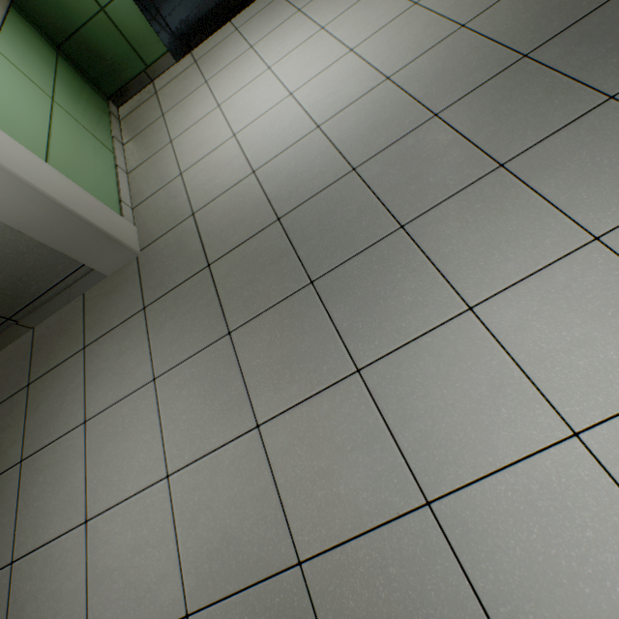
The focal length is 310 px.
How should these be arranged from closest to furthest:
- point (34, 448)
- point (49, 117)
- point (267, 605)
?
point (267, 605) → point (34, 448) → point (49, 117)

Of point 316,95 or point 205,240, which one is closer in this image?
point 205,240

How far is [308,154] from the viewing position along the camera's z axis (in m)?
1.91

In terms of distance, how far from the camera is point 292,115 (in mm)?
2121

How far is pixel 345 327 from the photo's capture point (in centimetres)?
137

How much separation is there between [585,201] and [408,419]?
3.55 feet

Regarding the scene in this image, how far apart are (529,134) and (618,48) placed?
21.9 inches

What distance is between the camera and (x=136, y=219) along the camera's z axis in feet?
7.74

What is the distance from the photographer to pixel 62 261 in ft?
6.59

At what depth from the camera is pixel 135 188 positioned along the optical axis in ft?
8.36

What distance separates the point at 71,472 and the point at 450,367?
6.45ft

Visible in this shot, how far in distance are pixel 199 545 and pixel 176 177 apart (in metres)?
2.34

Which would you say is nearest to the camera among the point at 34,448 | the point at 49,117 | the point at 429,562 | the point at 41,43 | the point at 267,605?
the point at 429,562

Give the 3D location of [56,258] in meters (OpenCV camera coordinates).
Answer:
(-1.62, -0.32, 1.98)

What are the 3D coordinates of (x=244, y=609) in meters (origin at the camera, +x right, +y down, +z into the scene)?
(-0.23, 1.07, 1.10)

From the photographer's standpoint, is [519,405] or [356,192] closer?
[519,405]

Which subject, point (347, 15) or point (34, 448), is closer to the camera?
point (34, 448)

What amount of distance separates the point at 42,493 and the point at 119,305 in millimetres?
1100

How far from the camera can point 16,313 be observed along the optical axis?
86.0 inches

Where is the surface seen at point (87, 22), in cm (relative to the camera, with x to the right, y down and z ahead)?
(-200, -259, 279)

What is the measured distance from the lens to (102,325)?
2.02 m

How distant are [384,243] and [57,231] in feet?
6.18

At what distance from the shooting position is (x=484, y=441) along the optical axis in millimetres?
1026
